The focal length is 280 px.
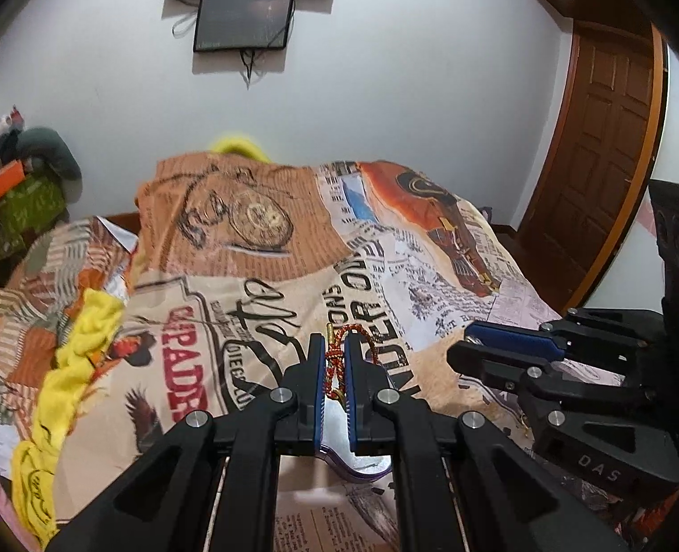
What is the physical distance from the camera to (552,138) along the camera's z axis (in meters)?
1.371

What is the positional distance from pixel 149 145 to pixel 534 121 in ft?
7.849

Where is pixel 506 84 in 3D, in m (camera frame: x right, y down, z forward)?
(1.048, -1.192, 1.160)

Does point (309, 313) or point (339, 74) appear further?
point (339, 74)

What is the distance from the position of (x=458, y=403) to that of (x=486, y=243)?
17.97 inches

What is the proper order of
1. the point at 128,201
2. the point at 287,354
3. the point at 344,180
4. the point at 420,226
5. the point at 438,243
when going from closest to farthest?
the point at 287,354, the point at 438,243, the point at 420,226, the point at 344,180, the point at 128,201

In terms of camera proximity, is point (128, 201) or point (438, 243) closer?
point (438, 243)

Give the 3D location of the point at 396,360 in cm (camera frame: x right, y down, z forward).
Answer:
(5.7, 8.4, 26.0)

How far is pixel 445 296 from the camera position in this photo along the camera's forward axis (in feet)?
1.103

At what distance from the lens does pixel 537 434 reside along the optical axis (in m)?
0.068

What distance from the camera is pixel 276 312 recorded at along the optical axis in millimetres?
323

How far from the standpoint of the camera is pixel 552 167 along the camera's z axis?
1.435 meters

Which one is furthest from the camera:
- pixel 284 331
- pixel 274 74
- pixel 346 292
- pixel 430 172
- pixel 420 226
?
pixel 430 172

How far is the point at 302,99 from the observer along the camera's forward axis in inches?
41.84

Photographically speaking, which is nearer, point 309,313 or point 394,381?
point 394,381

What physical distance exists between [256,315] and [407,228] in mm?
374

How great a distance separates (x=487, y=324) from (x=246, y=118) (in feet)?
4.193

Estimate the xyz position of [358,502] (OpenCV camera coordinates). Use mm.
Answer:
(15, 170, 154)

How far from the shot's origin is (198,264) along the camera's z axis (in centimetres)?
38.1

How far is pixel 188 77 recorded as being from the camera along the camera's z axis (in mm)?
827

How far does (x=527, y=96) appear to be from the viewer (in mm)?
1227

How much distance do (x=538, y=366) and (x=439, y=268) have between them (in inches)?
13.16

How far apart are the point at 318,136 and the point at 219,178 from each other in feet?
2.998
